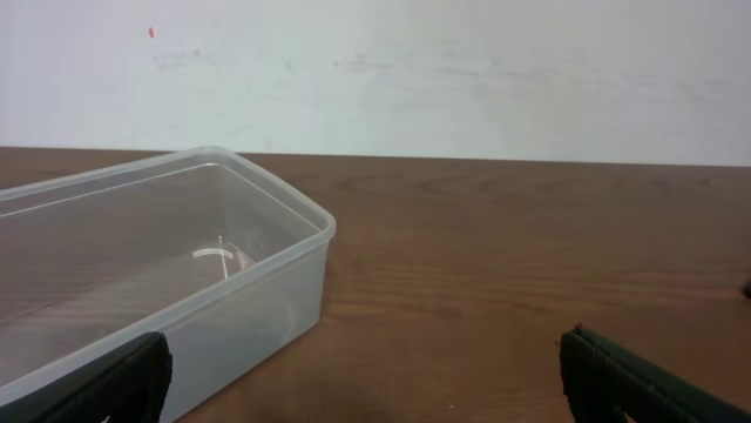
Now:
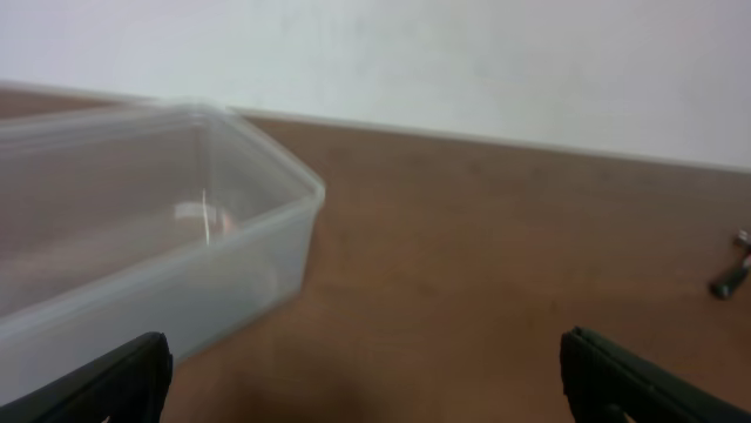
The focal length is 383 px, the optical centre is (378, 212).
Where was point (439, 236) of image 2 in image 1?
[454, 259]
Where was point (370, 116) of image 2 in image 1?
[376, 147]
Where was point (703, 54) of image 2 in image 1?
[701, 57]
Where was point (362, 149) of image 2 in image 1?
[370, 180]
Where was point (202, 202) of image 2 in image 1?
[219, 246]
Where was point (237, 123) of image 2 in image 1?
[248, 163]
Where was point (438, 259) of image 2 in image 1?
[454, 282]
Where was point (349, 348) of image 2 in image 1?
[371, 379]
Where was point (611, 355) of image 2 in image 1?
on the gripper
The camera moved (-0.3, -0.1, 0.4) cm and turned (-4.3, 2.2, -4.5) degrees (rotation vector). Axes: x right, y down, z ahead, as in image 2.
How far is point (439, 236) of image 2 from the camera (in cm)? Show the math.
Same point in image 1: (454, 259)
Lens distortion: small
Corrected for the turn = (454, 259) rotated by (4.3, -2.2, 4.5) degrees = (436, 235)
Shift in x = 436 − 439 = -3 px, too small to triangulate
Depth ≈ 40.7 cm
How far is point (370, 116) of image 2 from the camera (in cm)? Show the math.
Same point in image 1: (376, 147)
Lens distortion: small
Corrected for the turn = (376, 147) rotated by (4.3, -2.2, 4.5) degrees = (367, 116)
Shift in x = 367 − 370 = -3 px, too small to triangulate
Depth ≈ 59.4 cm
